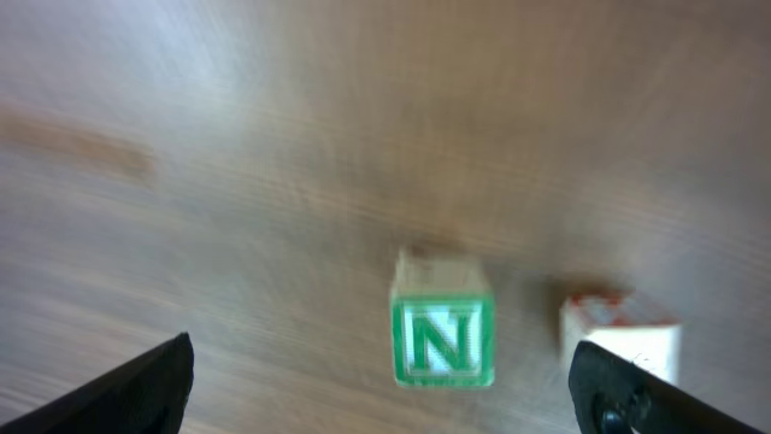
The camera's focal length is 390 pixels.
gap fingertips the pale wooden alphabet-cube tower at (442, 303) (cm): 2.7
